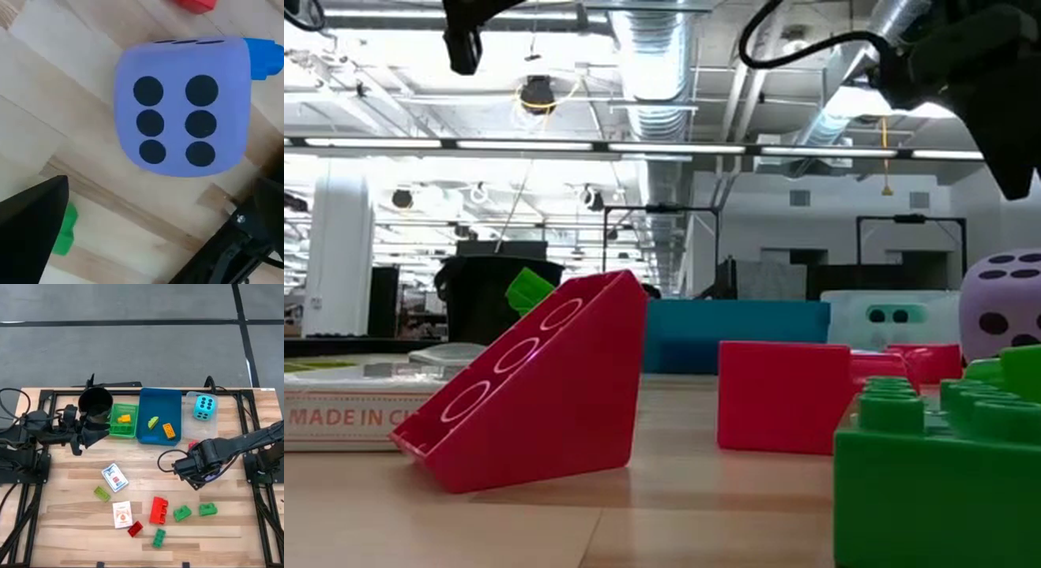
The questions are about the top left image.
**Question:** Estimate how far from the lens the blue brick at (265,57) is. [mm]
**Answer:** approximately 209 millimeters

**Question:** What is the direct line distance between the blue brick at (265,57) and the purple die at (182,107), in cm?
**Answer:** approximately 11.4 centimeters

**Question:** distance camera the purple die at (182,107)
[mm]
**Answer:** approximately 142 millimeters

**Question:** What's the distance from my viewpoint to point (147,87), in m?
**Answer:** approximately 0.143 meters

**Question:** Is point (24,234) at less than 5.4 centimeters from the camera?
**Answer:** no

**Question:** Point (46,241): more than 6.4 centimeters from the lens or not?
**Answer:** yes

